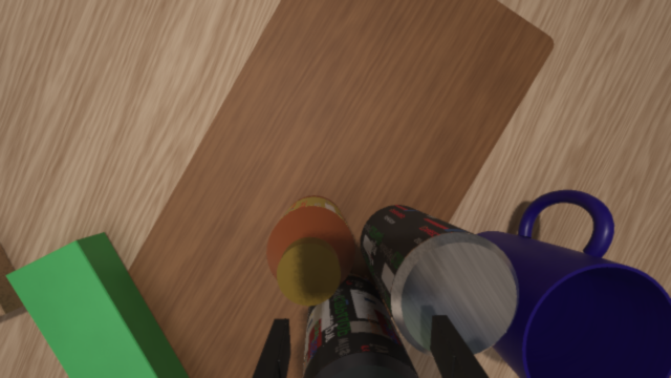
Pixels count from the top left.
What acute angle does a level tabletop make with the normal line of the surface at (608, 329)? 2°
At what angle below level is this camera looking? 85°
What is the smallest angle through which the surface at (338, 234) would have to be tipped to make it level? 61°
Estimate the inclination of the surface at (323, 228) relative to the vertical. 29°
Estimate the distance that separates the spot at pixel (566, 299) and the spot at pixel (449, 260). 6.8 inches
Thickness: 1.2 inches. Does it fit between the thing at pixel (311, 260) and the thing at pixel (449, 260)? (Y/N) N
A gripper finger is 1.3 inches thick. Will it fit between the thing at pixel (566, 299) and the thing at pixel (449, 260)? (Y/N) N
